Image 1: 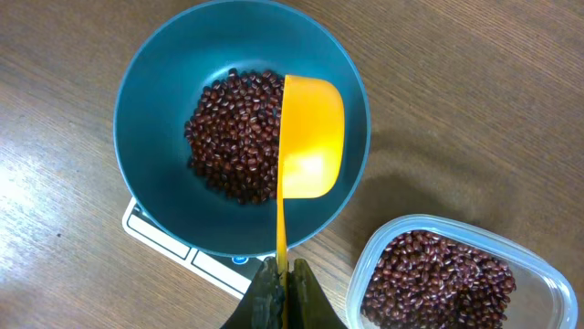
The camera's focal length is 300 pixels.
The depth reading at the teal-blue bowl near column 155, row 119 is 22.5 cm.
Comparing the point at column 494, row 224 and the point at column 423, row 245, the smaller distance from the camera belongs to the point at column 423, row 245.
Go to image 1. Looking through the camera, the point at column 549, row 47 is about 28.4 cm away.
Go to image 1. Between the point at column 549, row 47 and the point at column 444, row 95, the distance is 11.0 cm.
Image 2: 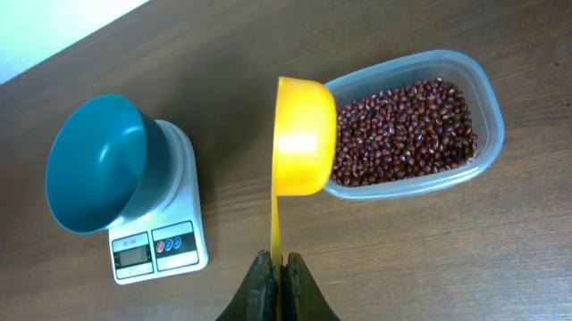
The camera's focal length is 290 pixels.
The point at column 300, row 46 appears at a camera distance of 39.4 cm.
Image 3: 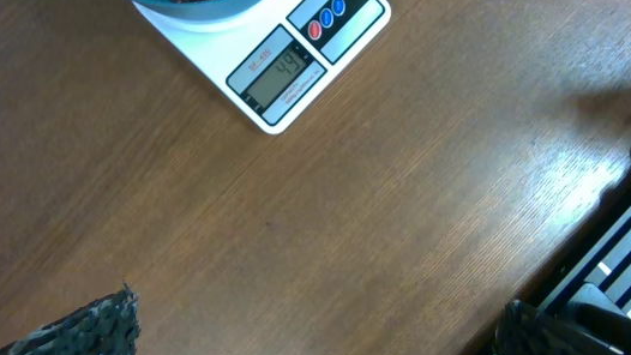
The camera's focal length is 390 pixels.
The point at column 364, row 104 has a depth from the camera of 34.6 cm.
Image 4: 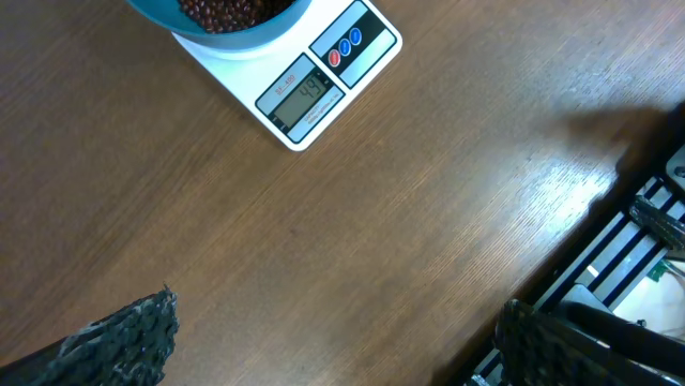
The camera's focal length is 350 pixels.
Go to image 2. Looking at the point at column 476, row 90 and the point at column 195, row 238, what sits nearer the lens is the point at column 476, row 90.
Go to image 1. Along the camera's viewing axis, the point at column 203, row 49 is 22.8 cm out.
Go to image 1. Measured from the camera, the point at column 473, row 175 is 28.8 cm away.
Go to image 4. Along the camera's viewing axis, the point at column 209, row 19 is 30.1 cm out.
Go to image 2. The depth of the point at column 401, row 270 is 29.2 cm.
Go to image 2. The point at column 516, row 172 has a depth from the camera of 27.4 cm.
